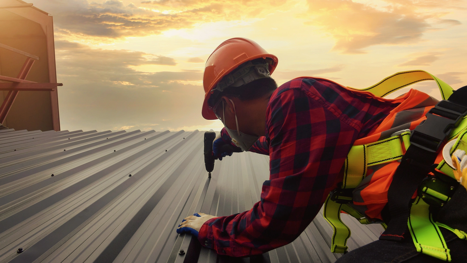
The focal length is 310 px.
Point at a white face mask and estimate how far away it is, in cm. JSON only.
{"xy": [239, 135], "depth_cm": 100.2}
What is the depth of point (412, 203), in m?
0.65
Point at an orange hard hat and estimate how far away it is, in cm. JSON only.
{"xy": [229, 63], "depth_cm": 98.8}
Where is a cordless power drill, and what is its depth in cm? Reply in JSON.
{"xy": [209, 150], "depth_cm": 139.4}
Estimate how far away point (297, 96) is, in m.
0.70
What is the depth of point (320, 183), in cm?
69.0
